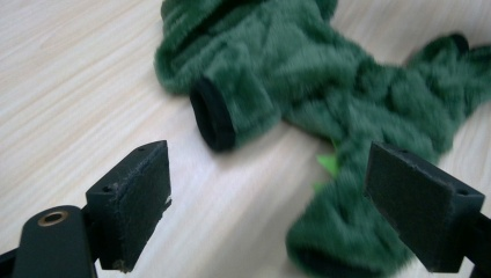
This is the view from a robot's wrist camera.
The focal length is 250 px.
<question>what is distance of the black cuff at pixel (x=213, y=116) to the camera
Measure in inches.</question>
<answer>The depth is 6 inches.</answer>
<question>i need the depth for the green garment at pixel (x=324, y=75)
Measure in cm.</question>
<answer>Around 17 centimetres.</answer>
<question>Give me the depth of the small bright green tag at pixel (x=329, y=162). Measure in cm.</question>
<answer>Looks like 17 centimetres.</answer>
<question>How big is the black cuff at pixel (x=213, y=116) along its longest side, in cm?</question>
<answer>Roughly 5 centimetres at its longest.</answer>
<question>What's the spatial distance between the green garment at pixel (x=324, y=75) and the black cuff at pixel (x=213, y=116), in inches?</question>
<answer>roughly 3 inches</answer>
